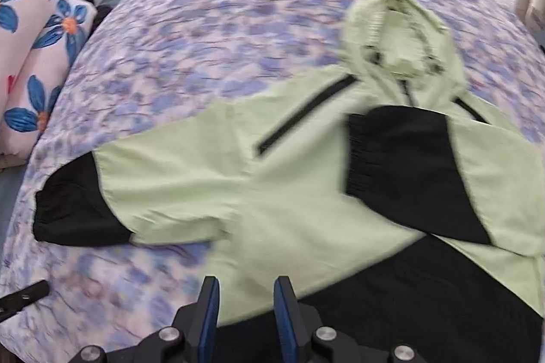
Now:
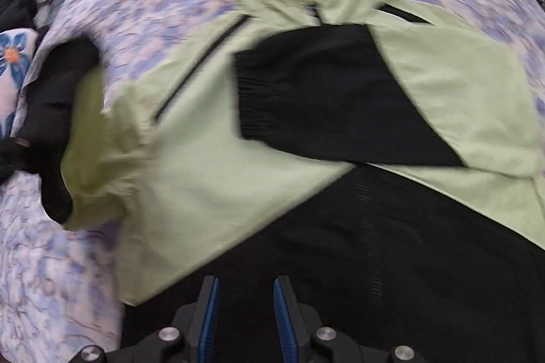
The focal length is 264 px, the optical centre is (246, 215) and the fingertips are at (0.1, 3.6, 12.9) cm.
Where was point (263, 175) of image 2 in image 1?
[358, 229]
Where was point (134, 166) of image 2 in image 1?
[235, 192]
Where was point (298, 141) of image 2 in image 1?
[387, 205]
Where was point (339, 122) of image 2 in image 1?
[418, 197]
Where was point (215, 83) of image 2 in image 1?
[325, 135]
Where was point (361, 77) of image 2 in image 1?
[435, 162]
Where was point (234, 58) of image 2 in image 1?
[347, 118]
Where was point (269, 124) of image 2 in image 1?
[368, 187]
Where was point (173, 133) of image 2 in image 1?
[280, 170]
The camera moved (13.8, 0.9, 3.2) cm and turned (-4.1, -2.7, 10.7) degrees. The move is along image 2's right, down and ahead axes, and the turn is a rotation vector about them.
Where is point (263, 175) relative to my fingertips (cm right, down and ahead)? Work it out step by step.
In image 1: (358, 229)
Lens distortion: too large to triangulate
Depth ≈ 27.2 cm
Right of the camera = (x - centre x) · depth / focal length = (263 - 246) · 27.2 / 264 = 1.8 cm
Down from the camera = (y - centre y) · depth / focal length = (175 - 215) · 27.2 / 264 = -4.1 cm
From the fingertips = (right, down, depth) - fingertips = (1.8, -4.1, 27.2) - (0.1, 3.6, 12.9) = (1.7, -7.7, 14.3) cm
Would closing now pinch that exact spot? no
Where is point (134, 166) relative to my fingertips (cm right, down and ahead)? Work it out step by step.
In image 1: (235, 192)
Lens distortion: too large to triangulate
Depth ≈ 31.1 cm
Right of the camera ≈ -14.2 cm
Down from the camera ≈ -6.2 cm
From the fingertips = (right, down, depth) - fingertips = (-14.2, -6.2, 31.1) - (0.1, 3.6, 12.9) = (-14.3, -9.8, 18.2) cm
Would closing now pinch that exact spot? no
